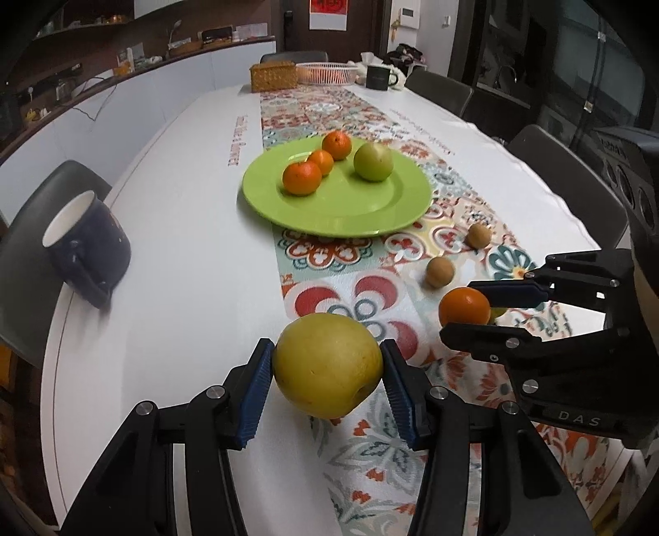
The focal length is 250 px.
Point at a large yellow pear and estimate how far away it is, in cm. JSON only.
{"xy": [325, 360], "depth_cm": 9.1}
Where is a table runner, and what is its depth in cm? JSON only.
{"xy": [367, 280], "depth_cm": 21.0}
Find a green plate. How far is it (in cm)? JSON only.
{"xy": [349, 205], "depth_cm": 26.1}
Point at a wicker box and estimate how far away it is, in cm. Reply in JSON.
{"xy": [273, 75], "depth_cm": 62.4}
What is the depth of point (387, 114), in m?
0.50
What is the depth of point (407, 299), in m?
0.20
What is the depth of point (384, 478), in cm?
12.0
